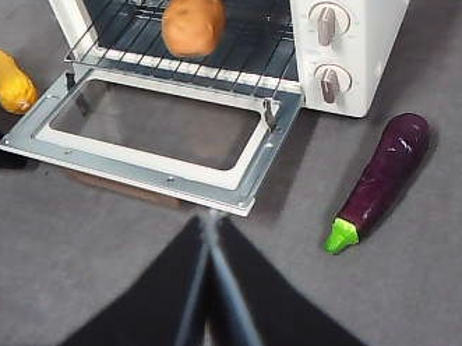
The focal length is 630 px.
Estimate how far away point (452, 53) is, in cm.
72.1
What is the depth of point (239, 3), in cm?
71.8
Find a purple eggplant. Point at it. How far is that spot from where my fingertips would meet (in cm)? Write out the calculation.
Where the fingertips would meet: pixel (214, 229), depth ≈ 13.4 cm
Purple eggplant: pixel (401, 151), depth ≈ 59.1 cm
Forward = object depth − fingertip depth = 59.1 − 13.4 = 45.7 cm
Right of the fingertips ≈ 17.5 cm
Down from the fingertips ≈ 1.5 cm
Total distance = √(forward² + right² + down²) = √(45.7² + 17.5² + 1.5²) = 49.0 cm
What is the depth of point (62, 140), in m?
0.666
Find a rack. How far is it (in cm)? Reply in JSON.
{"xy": [251, 62], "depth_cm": 67.9}
